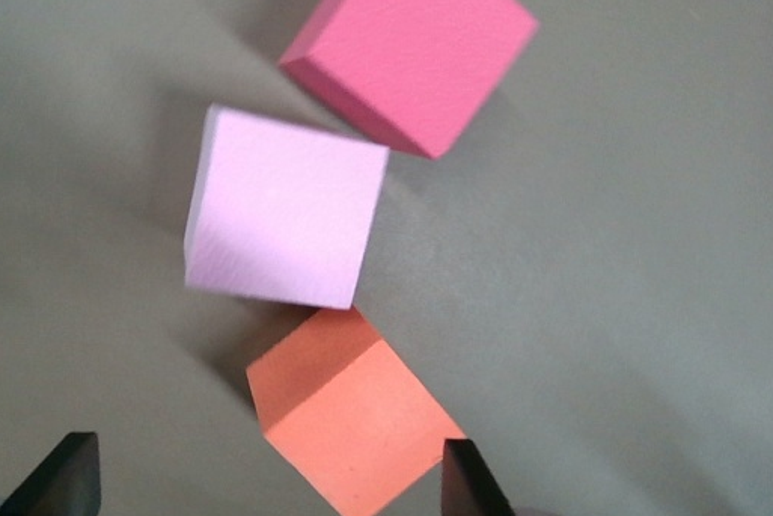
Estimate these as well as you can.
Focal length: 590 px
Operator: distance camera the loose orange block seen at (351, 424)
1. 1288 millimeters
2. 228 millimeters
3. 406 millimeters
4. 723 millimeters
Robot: 2
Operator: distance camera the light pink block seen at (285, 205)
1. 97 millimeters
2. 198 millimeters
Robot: 2
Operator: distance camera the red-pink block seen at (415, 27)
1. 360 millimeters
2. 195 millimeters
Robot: 2
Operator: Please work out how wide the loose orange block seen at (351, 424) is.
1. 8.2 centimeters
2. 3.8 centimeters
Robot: 1
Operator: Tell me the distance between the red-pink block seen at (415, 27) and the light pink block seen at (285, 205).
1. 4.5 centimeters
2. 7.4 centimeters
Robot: 2
